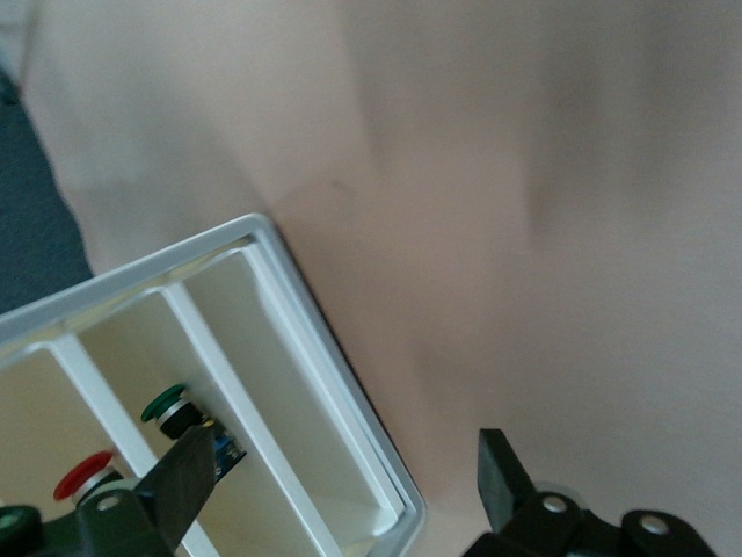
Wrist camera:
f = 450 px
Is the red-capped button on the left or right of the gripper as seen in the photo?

Left.

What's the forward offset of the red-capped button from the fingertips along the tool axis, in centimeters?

12.8 cm.

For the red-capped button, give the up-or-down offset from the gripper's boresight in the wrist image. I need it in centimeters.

6.8 cm down.

